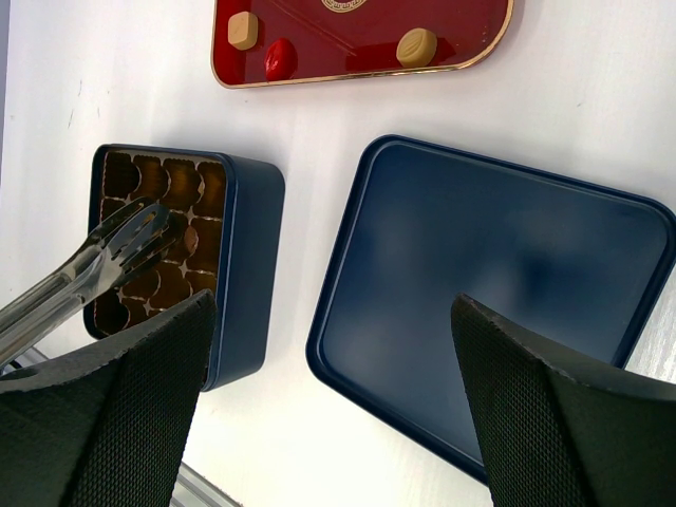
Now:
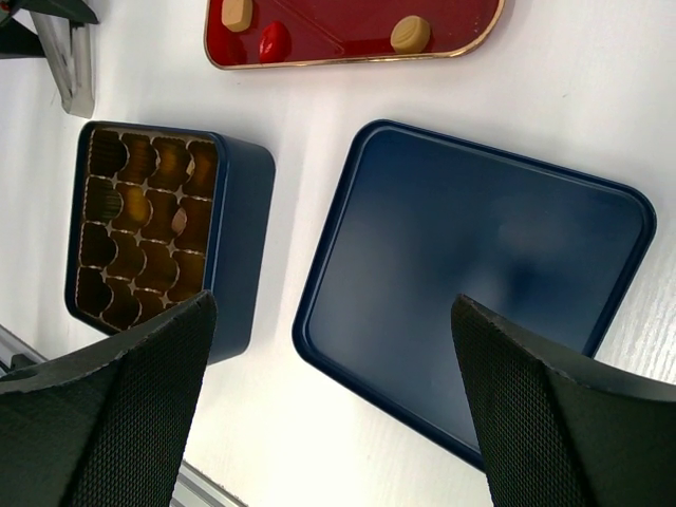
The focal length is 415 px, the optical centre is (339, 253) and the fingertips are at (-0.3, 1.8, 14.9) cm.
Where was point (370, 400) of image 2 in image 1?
[383, 419]
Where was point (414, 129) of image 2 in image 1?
[423, 144]
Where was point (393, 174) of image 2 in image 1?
[403, 190]
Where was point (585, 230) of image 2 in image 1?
[606, 242]
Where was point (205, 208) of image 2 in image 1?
[216, 228]
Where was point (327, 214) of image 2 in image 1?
[338, 230]
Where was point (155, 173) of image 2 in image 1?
[167, 194]
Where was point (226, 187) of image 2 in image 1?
[235, 207]
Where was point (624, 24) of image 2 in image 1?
[640, 28]
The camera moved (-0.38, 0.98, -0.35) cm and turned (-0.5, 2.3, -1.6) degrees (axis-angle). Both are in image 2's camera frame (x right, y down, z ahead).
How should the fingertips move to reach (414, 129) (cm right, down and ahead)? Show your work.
Match in image 1: (423, 144)
Lens distortion: small
With the camera's turn undone = (423, 144) rotated by (0.5, -2.3, 1.6) degrees = (409, 143)
Parallax in y = 143 - 129 = 14 px
Pixels from centre = 143 - 253 = -110 px
Depth = (focal length * move down - pixels from centre * move ahead) / parallax = (415 * 0.98 - (-110) * (-0.35)) / 14 = (406.7 - 38.5) / 14 = 368.2 / 14 = 26.3 cm
Right of the camera = (x - centre x) * depth / focal length = (414 - 339) * 26.3 / 415 = 4.8 cm
Down from the camera = (y - centre y) * depth / focal length = (129 - 253) * 26.3 / 415 = -7.9 cm
Offset = (right, down, depth) - fingertips = (4.8, -7.9, 26.3) - (-0.3, 1.8, 14.9) = (5.1, -9.7, 11.4) cm
Is that point where the fingertips would close? no
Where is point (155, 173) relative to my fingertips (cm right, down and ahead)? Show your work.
Match in image 1: (167, 194)
Lens distortion: small
With the camera's turn undone = (167, 194) rotated by (0.5, -2.3, 1.6) degrees = (149, 184)
Parallax in y = 184 - 173 = 11 px
Pixels from centre = 184 - 253 = -69 px
Depth = (focal length * move down - pixels from centre * move ahead) / parallax = (415 * 0.98 - (-69) * (-0.35)) / 11 = (406.7 - 24.15) / 11 = 382.55 / 11 = 34.8 cm
Right of the camera = (x - centre x) * depth / focal length = (155 - 339) * 34.8 / 415 = -15.4 cm
Down from the camera = (y - centre y) * depth / focal length = (173 - 253) * 34.8 / 415 = -6.7 cm
Offset = (right, down, depth) - fingertips = (-15.4, -6.7, 34.8) - (-0.3, 1.8, 14.9) = (-15.1, -8.5, 19.9) cm
Is that point where the fingertips would close? no
